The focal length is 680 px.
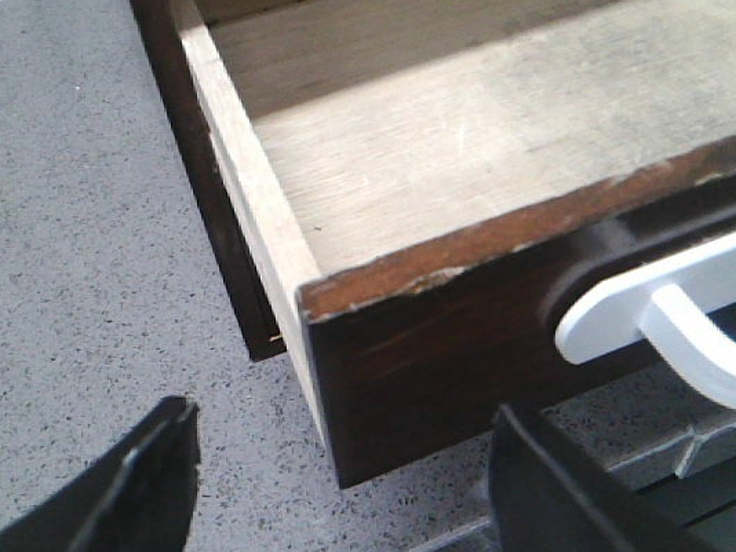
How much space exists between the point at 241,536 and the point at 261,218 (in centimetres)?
18.4

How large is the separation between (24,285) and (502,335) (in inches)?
13.00

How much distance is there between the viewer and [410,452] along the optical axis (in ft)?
0.565

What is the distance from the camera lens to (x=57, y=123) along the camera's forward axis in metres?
0.491

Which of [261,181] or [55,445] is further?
[55,445]

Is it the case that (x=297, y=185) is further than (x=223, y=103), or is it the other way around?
(x=297, y=185)

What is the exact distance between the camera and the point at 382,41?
282mm

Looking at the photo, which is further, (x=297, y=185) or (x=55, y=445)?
(x=55, y=445)

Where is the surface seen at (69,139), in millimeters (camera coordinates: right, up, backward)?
(-213, 97, -477)

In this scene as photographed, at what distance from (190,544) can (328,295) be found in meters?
0.206

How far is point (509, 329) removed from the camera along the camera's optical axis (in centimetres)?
14.7

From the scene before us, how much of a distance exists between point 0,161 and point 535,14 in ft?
1.213

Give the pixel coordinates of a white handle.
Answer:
(688, 324)

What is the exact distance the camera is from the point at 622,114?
10.56 inches

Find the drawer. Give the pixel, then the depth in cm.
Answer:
(454, 324), 13.7 cm

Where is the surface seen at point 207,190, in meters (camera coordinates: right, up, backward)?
(-0.062, 0.033, -0.261)

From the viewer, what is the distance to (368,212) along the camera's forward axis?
234mm

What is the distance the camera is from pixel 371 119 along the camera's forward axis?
261 millimetres

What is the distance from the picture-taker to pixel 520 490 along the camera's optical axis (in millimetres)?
99
